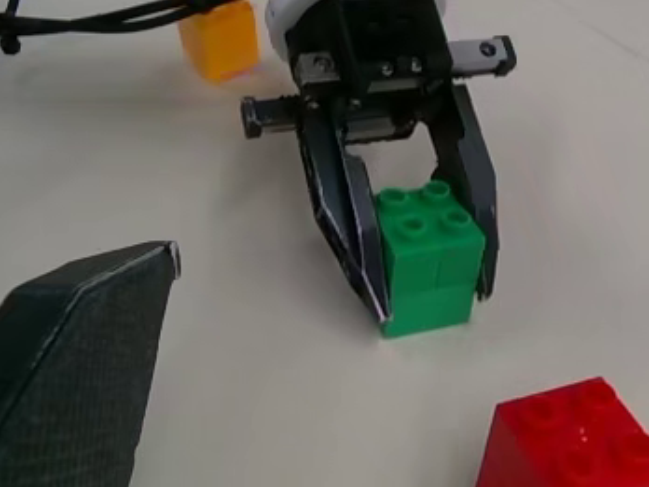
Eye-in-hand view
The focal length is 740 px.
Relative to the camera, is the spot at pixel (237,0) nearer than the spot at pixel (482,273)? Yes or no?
No.
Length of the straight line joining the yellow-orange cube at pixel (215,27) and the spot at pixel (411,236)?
The spot at pixel (411,236) lies at a distance from the yellow-orange cube at pixel (215,27) of about 7.4 in.
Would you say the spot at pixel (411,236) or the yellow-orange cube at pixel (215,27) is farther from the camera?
Of the spot at pixel (411,236) and the yellow-orange cube at pixel (215,27), the one sitting further away is the yellow-orange cube at pixel (215,27).
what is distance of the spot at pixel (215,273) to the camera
Looking through the camera, the spot at pixel (215,273) is about 10.2 in away.
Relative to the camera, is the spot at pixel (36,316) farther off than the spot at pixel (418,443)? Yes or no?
No.
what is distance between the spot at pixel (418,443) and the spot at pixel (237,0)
The actual distance between the spot at pixel (418,443) and the spot at pixel (237,0) is close to 9.5 in.
